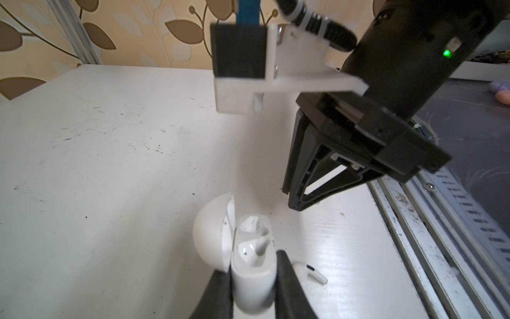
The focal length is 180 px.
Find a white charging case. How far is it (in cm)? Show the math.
Location: (238, 247)
Endpoints: (218, 270), (271, 230)
Size in pixels = √((271 - 218)² + (270 - 230)²) = 66 px
True size ≈ 2.9 cm
Distance = focal length × true size / size in pixels = 180 × 2.9 / 66 = 7.9 cm
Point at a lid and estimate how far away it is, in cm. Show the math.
Location: (215, 219)
Endpoints: (192, 228), (233, 233)
Size in pixels = √((233 - 192)² + (233 - 228)²) = 41 px
True size ≈ 1.9 cm
Distance = focal length × true size / size in pixels = 180 × 1.9 / 41 = 8.3 cm
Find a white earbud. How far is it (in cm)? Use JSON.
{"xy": [303, 269], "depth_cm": 17.5}
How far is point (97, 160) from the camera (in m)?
0.274
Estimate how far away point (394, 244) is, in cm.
19.9
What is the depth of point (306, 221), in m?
0.215
